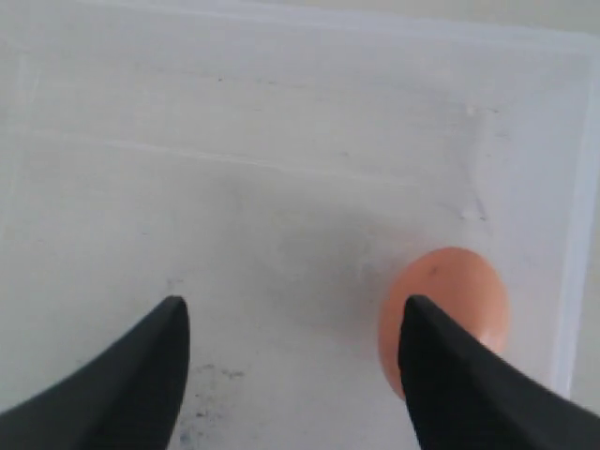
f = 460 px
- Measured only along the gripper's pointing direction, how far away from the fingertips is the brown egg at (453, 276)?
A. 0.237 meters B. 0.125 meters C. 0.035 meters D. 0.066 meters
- C. 0.035 meters
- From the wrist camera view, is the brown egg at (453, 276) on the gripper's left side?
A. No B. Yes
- A. No
